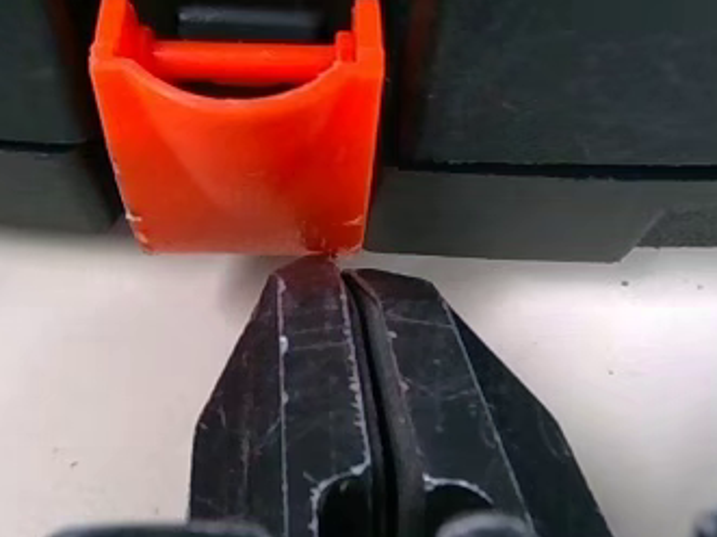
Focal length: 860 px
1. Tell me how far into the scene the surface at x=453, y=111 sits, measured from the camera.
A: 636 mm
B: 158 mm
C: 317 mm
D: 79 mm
D
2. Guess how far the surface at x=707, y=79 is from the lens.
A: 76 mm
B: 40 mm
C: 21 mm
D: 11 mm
A
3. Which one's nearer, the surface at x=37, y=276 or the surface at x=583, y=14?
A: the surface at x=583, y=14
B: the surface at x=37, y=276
A
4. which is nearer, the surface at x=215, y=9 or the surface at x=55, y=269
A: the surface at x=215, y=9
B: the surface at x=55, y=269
A
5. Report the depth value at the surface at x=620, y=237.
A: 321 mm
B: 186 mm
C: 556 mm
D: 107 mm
D
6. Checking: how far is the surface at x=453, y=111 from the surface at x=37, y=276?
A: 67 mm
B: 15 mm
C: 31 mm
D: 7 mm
A
